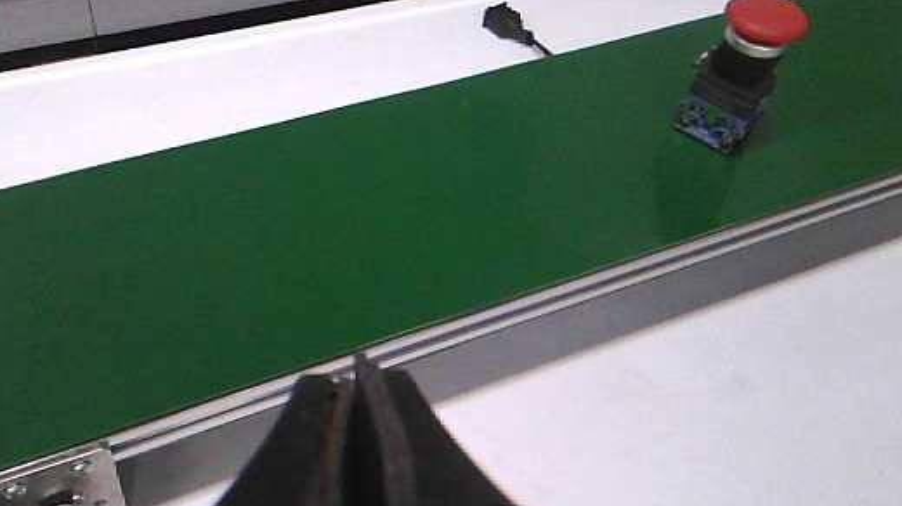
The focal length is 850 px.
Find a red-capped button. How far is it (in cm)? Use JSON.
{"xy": [765, 19], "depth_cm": 40.1}
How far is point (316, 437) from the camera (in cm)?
9.9
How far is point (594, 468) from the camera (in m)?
0.40
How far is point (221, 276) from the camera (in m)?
0.38
